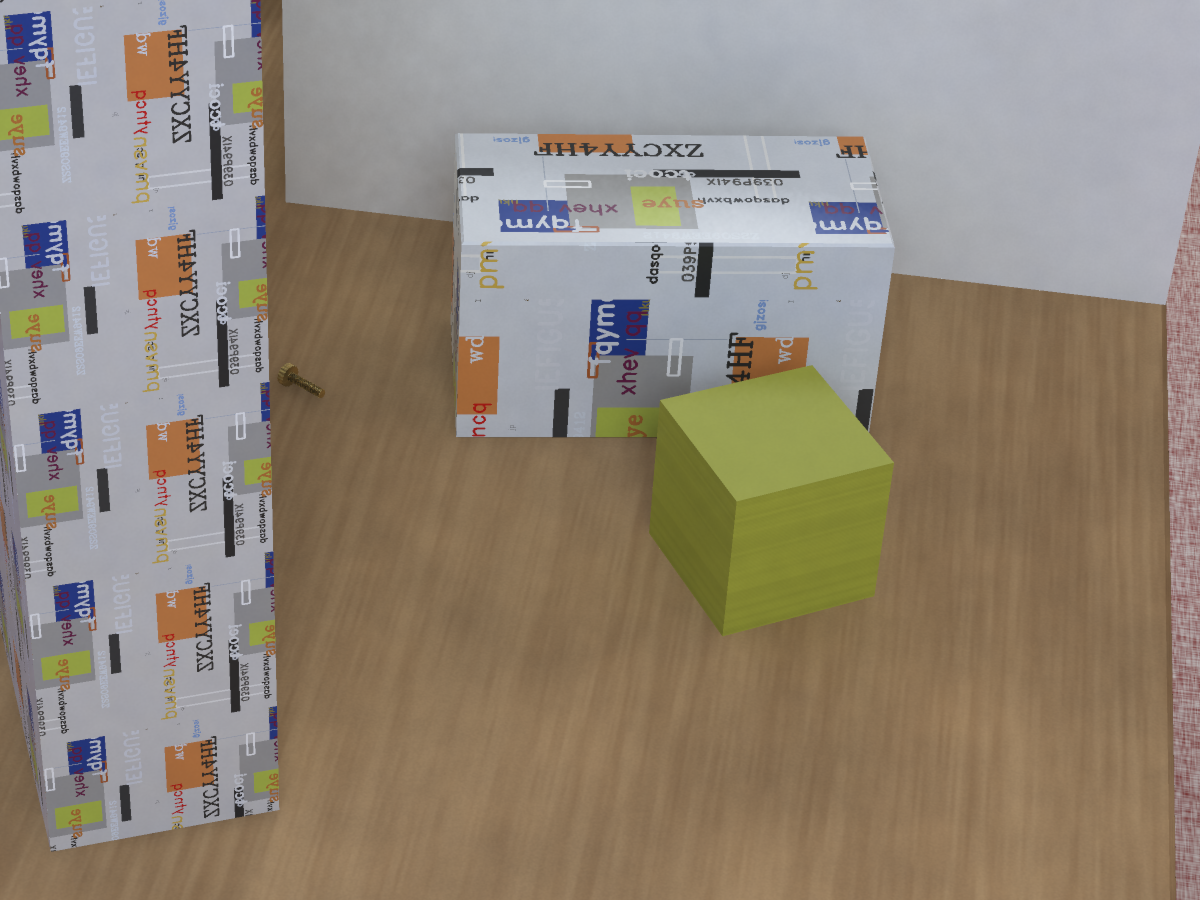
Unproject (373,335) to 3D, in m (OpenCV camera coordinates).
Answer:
(-0.073, -0.037, 0.908)

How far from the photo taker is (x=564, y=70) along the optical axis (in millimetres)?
922

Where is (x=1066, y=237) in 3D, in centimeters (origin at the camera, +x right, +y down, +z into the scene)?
(15.4, -7.0, 93.5)

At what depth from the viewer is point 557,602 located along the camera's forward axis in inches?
31.88

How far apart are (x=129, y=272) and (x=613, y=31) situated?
0.323 metres

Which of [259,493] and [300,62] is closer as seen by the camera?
[259,493]

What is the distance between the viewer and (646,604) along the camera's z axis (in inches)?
31.93

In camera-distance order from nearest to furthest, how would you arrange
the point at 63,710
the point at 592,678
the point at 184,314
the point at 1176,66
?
the point at 184,314 < the point at 63,710 < the point at 592,678 < the point at 1176,66

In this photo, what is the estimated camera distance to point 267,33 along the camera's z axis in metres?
1.058

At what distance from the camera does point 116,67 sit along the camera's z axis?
591 mm

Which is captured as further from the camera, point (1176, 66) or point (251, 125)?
point (1176, 66)

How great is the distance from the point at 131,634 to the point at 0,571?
0.080 m

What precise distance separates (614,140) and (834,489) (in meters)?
0.151

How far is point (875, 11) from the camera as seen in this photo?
894 millimetres

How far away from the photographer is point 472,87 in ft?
3.053

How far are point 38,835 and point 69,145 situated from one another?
210mm

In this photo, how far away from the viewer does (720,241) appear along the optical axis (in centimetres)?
83.1
